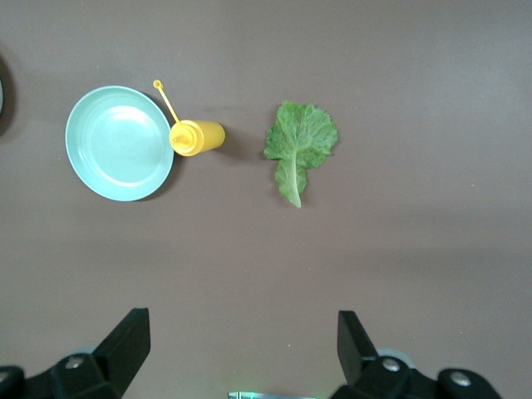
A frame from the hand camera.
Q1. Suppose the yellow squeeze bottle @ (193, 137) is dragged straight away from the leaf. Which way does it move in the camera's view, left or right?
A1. Left.

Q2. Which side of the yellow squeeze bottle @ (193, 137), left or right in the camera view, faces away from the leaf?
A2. Left.

